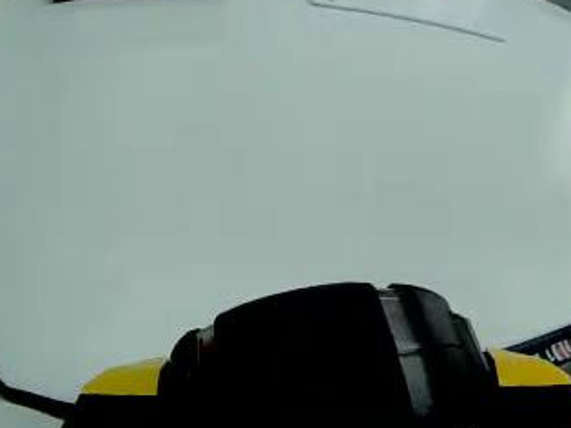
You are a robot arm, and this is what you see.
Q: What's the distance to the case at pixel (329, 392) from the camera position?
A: That's 6.7 centimetres.
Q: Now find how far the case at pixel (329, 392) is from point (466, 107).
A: Looks like 29.3 centimetres.
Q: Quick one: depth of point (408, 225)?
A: 20.1 centimetres, roughly.
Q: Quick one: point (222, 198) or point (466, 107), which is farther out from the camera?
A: Point (466, 107) sits farther back.
